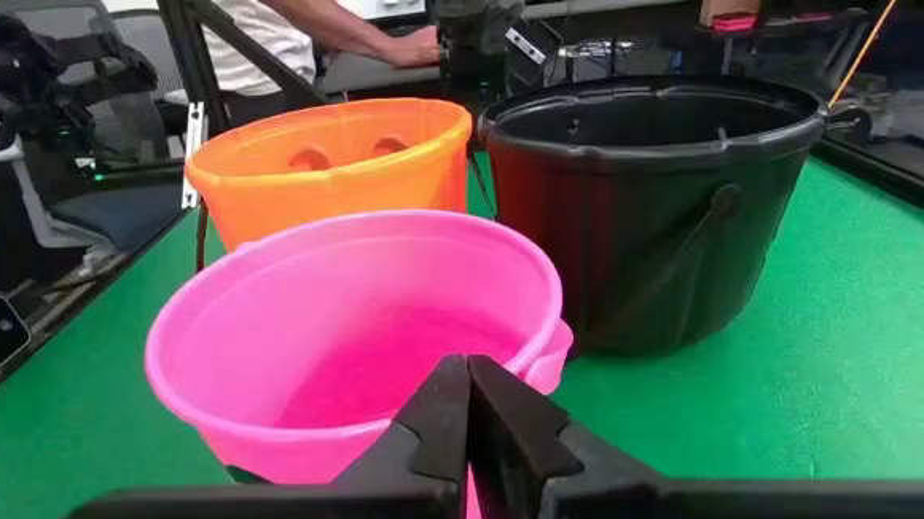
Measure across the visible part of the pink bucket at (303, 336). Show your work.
Physical size ≈ 13.5 cm
Edges: (171, 409), (546, 258)
Size in the image = √((546 − 171)² + (409 − 258)²) = 404 px
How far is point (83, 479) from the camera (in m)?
0.28
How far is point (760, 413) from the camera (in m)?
0.27
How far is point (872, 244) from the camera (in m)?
0.39
